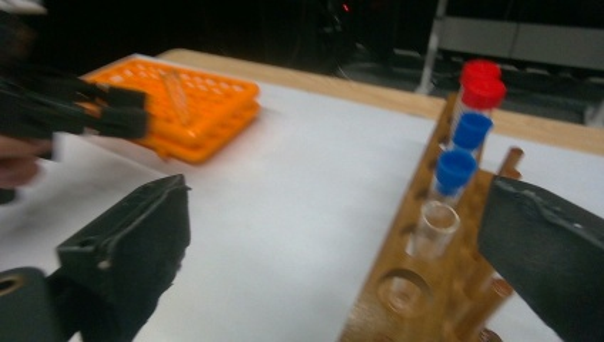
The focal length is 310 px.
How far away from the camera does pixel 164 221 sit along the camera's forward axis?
73 millimetres

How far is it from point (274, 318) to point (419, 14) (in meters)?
2.128

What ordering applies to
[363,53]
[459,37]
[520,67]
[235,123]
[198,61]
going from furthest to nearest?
[363,53], [520,67], [459,37], [198,61], [235,123]

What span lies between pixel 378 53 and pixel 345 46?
1.030 feet

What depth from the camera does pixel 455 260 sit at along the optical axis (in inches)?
5.67

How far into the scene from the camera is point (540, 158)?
32.0cm

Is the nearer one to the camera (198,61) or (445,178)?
(445,178)

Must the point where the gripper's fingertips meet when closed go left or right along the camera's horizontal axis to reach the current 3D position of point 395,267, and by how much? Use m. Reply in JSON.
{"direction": "right", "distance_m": 0.034}

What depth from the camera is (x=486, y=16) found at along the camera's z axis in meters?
1.578

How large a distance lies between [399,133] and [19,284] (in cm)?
36.2

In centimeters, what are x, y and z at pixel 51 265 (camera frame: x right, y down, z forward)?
(-20.7, 7.9, 25.5)

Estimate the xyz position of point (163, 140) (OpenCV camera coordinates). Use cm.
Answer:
(-15.3, -3.3, 34.1)

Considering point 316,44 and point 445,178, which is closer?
point 445,178

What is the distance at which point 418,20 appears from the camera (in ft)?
6.305

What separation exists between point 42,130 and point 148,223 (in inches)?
8.13

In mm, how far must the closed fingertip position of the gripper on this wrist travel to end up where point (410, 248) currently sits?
68

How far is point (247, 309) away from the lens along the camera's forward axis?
218 millimetres

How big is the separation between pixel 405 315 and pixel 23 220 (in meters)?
0.352

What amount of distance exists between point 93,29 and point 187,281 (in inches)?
46.51

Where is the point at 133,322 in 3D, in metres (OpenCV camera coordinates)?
(-0.035, 0.032, 0.064)

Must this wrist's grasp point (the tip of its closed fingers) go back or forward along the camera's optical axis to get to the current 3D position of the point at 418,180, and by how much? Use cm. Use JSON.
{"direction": "forward", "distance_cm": 7.3}

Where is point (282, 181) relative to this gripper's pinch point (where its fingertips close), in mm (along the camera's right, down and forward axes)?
(-28, 5, 204)

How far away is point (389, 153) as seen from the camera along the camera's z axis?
0.340 meters

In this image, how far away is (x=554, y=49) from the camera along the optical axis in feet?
4.347

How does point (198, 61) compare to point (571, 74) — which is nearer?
point (198, 61)

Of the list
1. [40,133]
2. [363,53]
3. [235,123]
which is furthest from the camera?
[363,53]

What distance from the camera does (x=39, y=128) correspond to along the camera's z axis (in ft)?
0.688
